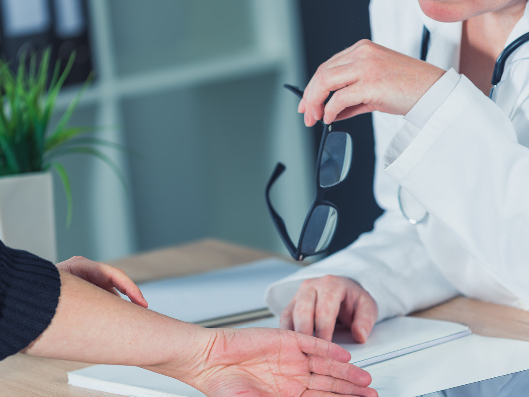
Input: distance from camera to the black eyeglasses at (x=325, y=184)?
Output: Roughly 112.1cm.
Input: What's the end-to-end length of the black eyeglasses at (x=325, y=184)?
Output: Roughly 14.4cm.
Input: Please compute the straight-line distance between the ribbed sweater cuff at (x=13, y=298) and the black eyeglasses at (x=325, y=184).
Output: Roughly 37.7cm.
